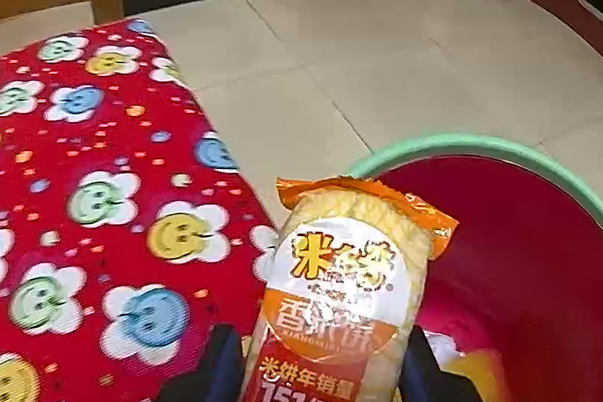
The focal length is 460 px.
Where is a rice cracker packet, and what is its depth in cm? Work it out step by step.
Position in the image: (343, 292)
Edges: (251, 342), (397, 376)
Span in pixels = sqrt((397 - 251)**2 + (376 - 342)**2) = 150 px
True span ~ 3.5 cm
Depth = focal length * true span / span in pixels = 460 * 3.5 / 150 = 10.7 cm
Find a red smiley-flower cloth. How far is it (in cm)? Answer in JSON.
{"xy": [58, 222], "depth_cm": 19.9}
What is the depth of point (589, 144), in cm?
122.2
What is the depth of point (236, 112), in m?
1.071
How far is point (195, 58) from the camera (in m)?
1.182
